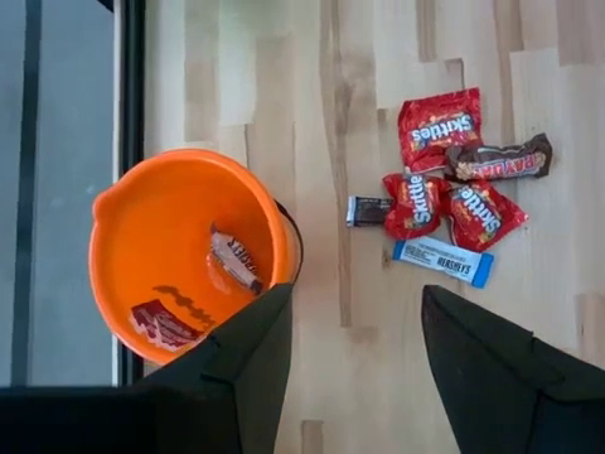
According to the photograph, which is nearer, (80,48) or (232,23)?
(232,23)

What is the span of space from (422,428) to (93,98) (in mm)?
1599

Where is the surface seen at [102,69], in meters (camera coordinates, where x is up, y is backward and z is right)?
(0.579, -1.536, -0.735)

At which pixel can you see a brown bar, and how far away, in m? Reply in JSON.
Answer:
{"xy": [236, 259], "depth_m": 0.427}

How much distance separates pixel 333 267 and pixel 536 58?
285 mm

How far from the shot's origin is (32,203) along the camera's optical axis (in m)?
1.592

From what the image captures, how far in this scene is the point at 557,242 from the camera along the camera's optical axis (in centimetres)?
36.8

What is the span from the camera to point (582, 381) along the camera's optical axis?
57mm

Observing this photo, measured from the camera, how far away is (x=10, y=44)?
5.462 feet

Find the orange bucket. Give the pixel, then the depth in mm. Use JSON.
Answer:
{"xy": [116, 221], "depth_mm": 349}

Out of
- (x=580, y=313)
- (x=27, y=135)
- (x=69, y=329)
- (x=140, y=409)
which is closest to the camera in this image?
(x=140, y=409)

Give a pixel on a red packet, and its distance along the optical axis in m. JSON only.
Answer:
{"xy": [159, 323], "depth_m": 0.359}

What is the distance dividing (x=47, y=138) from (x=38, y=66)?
11.49 inches

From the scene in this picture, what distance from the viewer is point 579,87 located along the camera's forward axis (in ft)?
1.220

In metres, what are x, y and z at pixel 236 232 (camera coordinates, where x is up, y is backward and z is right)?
(-0.006, -0.434, -0.069)

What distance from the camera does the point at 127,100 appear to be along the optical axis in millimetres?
486

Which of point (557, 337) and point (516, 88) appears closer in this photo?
point (557, 337)

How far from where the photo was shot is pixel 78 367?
1492mm

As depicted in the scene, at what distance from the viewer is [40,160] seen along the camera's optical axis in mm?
1593

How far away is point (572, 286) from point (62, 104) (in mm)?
1758
